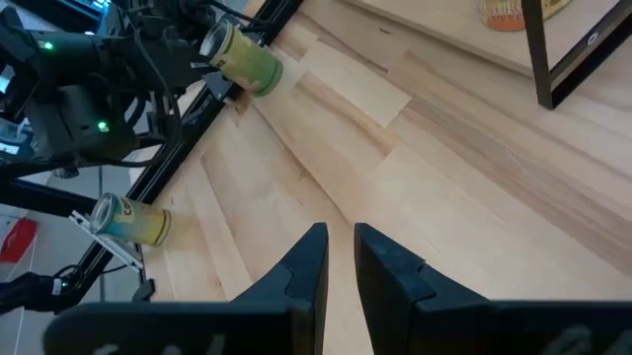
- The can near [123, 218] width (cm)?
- 6.0 cm
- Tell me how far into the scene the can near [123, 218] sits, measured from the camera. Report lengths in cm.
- 48.8 cm
